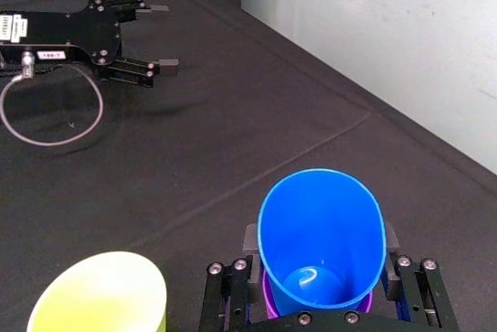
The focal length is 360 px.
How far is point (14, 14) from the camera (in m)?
0.32
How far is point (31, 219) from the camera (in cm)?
30.6
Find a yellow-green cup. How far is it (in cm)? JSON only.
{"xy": [101, 305], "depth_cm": 21.1}
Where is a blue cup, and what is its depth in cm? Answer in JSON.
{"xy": [320, 241], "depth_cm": 19.5}
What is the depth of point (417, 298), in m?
0.14
